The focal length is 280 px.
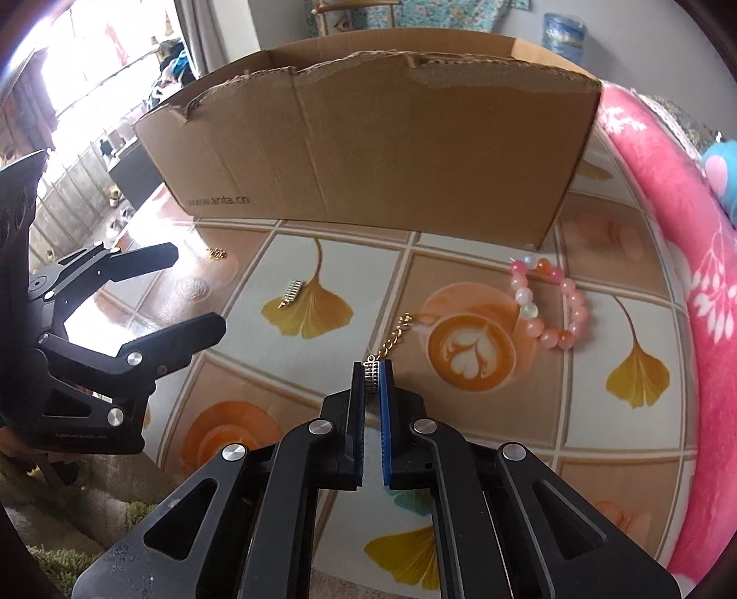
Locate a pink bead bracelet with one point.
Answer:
[551,303]

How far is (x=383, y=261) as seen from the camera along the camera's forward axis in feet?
0.550

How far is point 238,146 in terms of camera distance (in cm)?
14.0

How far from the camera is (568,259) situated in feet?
0.521

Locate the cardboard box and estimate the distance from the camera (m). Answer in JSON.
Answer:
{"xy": [369, 151], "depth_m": 0.131}

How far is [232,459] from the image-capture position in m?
0.063

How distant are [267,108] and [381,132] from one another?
0.062 metres

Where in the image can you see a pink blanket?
(682, 230)

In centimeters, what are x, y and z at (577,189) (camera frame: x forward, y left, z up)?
(18.4, -17.3, 9.8)

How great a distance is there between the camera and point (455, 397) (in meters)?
0.127

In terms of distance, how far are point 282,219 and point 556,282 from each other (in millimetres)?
191

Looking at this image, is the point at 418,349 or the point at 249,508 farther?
the point at 418,349

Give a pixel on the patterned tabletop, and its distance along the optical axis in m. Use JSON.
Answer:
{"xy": [514, 419], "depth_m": 0.118}

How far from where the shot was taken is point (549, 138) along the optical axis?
94mm

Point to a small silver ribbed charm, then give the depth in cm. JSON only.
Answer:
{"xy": [371, 380], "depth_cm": 11.7}

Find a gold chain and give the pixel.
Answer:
(395, 336)

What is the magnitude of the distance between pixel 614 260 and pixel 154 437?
12.72 inches

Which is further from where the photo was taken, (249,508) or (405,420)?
(405,420)

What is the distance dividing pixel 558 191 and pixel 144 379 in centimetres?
20.3

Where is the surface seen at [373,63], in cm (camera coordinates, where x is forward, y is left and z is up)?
(8.7, 0.1, 10.0)

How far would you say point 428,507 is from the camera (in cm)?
10.1

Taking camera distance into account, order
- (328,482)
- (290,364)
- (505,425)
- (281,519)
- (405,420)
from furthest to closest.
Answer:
1. (290,364)
2. (505,425)
3. (405,420)
4. (328,482)
5. (281,519)

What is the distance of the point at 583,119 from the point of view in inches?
3.07
